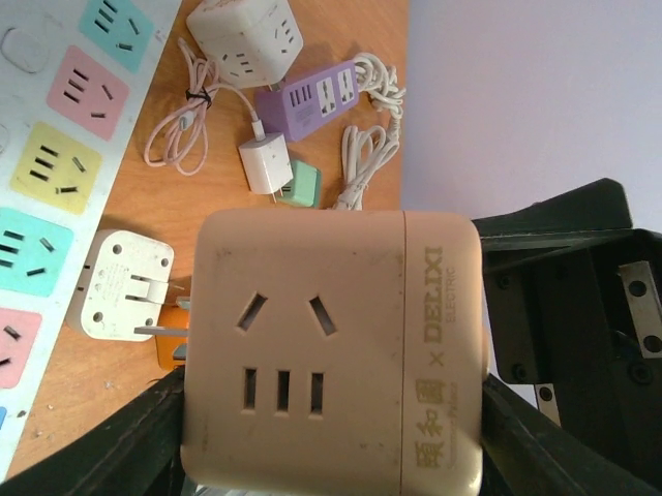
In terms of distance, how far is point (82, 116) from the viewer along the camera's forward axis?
7.78 inches

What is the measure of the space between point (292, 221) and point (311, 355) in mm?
27

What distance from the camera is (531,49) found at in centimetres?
66.7

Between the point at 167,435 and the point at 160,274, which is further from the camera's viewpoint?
the point at 160,274

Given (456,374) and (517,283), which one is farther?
(517,283)

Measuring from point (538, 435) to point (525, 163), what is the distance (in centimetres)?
71.0

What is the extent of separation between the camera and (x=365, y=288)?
0.077 m

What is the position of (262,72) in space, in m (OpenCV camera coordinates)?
(-0.047, -0.124, 0.289)

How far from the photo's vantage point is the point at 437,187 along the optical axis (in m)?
0.751

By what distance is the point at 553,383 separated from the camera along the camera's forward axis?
0.163 metres

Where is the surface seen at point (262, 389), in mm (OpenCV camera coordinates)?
(-12, 27, 75)

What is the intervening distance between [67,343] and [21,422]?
2.02 inches

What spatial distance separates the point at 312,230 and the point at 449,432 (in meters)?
0.043

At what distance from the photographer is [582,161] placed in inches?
25.45

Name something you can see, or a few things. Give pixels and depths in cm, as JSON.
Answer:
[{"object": "socket cube", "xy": [331, 351], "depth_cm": 7.5}]

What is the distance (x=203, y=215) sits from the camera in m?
0.314

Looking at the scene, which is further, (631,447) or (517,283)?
(517,283)

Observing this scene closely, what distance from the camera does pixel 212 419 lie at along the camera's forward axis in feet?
0.215
